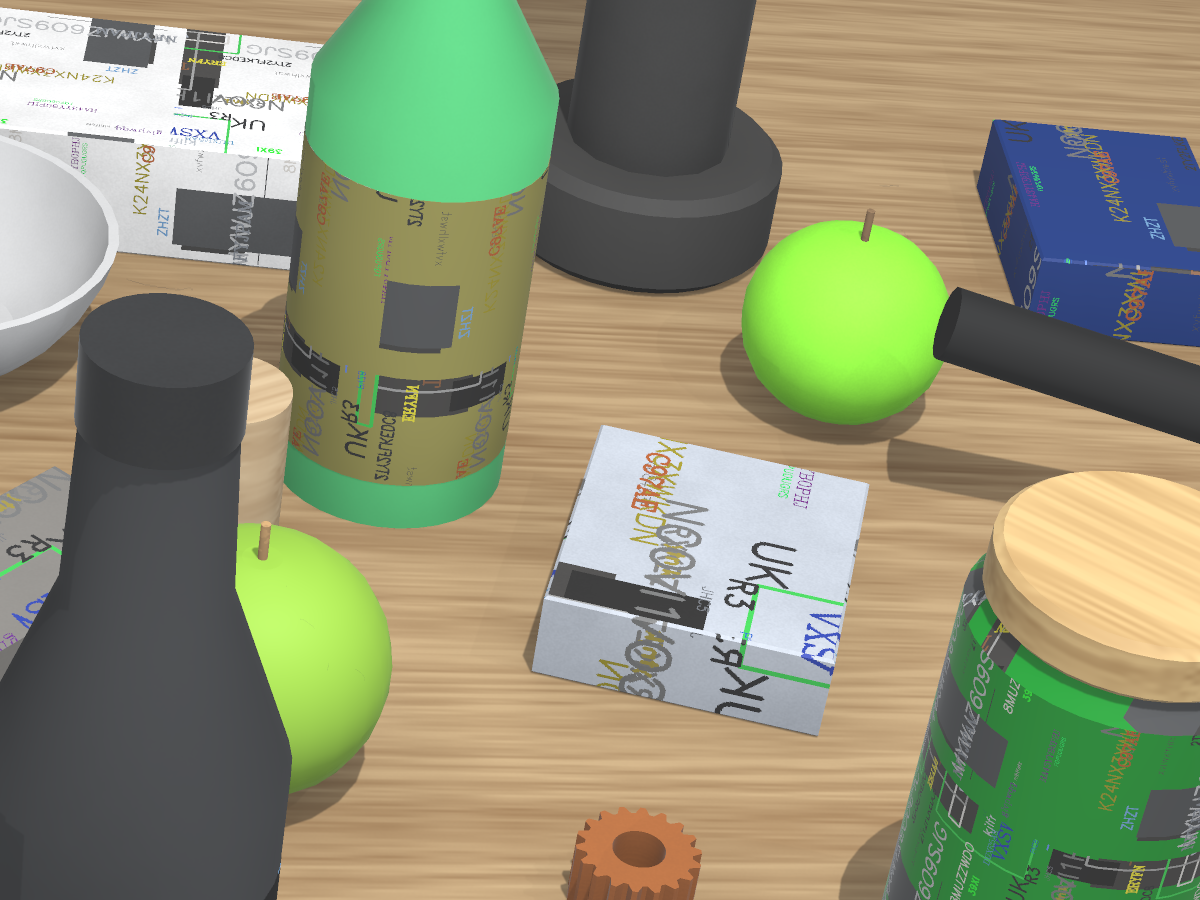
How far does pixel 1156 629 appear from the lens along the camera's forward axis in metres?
0.688

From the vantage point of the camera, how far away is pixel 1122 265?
1.038 meters

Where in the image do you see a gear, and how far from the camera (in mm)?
[633, 859], 795 mm

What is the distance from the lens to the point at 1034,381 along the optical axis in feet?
3.010

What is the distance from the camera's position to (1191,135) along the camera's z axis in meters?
1.185

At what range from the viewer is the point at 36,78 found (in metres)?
1.009

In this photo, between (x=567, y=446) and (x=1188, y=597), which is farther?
(x=567, y=446)

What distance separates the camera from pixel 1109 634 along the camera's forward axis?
0.684m

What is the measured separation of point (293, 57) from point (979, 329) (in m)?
0.266

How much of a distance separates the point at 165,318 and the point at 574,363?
1.455 ft

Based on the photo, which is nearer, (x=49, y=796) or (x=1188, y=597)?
(x=49, y=796)

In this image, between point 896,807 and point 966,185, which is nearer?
point 896,807

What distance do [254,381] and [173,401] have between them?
325mm

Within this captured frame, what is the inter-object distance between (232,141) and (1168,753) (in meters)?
0.417

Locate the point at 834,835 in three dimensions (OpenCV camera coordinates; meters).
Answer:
(0.061, 0.100, 0.826)

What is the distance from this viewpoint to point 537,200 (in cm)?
87.2

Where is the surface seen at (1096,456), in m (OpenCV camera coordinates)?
(0.155, 0.002, 0.994)

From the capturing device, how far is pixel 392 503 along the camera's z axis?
0.904 m
